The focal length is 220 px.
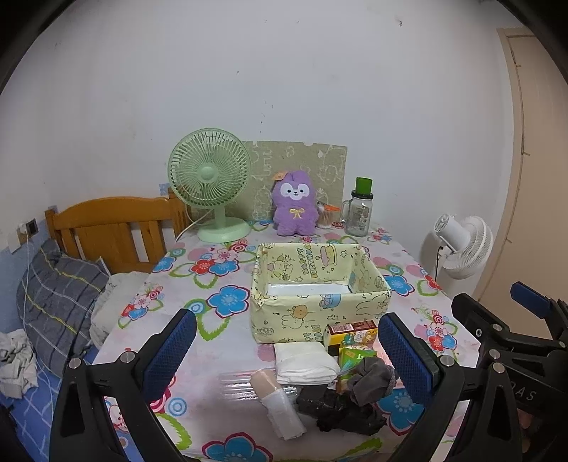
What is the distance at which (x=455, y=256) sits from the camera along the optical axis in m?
0.700

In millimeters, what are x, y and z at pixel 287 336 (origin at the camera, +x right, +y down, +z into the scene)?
(1, 126, 297)

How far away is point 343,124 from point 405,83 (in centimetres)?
34.6

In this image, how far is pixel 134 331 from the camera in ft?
0.979

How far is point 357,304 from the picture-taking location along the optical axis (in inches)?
10.95

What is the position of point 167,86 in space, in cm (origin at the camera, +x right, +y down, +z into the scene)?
(-42.2, -57.1, 52.7)

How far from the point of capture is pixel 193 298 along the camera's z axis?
39.7cm

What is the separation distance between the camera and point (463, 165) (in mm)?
719

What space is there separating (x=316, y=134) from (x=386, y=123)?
0.280 m

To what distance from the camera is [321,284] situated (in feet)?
1.420

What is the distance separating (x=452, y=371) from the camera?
0.168 feet

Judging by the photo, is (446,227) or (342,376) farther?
(446,227)

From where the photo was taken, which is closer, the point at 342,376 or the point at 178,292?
the point at 342,376

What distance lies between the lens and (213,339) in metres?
0.313

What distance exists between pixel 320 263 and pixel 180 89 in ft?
2.418

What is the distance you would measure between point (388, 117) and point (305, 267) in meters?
0.662

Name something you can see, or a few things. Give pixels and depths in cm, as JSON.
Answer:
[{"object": "wooden headboard", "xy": [113, 227], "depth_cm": 71.2}, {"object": "flower-patterned table", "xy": [220, 284], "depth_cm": 44.6}]

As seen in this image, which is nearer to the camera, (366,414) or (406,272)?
(366,414)
